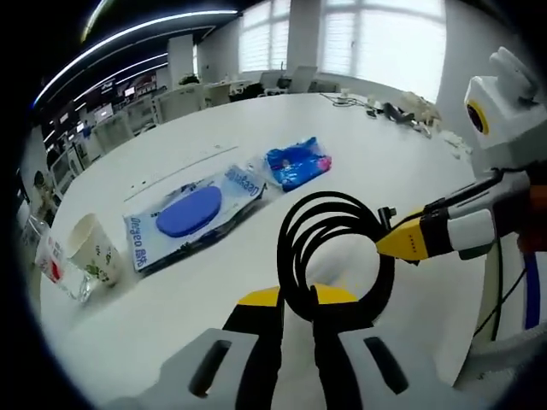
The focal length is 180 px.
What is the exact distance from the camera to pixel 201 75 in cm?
398.9

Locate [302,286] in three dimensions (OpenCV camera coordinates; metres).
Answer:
(0.008, 0.058, 0.130)

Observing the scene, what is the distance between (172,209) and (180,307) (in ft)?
0.479

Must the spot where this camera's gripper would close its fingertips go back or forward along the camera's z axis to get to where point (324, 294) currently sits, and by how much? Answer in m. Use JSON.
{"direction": "back", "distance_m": 0.032}

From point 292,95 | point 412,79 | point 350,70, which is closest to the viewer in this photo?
point 292,95

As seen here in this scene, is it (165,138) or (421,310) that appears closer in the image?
(421,310)

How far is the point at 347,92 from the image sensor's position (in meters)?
1.087

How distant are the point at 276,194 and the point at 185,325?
218mm

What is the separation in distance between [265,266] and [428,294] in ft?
0.667

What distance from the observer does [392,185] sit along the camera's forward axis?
31.2cm

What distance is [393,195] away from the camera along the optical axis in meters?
0.290

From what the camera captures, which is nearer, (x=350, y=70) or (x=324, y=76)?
(x=350, y=70)

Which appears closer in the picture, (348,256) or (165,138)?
(348,256)

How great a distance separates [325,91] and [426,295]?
241.1 cm

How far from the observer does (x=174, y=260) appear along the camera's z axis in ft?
0.597

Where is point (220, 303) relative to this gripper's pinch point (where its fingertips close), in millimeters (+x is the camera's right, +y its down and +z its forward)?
(-69, 42, 29)

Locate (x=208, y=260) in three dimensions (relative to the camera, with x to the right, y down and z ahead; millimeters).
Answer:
(-97, 57, 188)

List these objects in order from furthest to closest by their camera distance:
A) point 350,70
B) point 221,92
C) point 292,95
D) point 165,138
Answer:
point 221,92 → point 350,70 → point 292,95 → point 165,138

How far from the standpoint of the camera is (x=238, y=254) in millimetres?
197

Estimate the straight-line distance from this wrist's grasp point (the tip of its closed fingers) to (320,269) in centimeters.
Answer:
7.3

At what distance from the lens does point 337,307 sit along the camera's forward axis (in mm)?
78

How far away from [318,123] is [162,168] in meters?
0.485

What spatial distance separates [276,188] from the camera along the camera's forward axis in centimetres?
28.6

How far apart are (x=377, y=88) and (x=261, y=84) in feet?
5.023

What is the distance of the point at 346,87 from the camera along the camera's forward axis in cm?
191.5

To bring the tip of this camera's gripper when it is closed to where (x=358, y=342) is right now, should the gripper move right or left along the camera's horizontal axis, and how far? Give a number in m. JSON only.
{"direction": "right", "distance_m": 0.027}

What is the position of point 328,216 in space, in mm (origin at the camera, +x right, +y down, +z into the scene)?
(49, 8, 242)
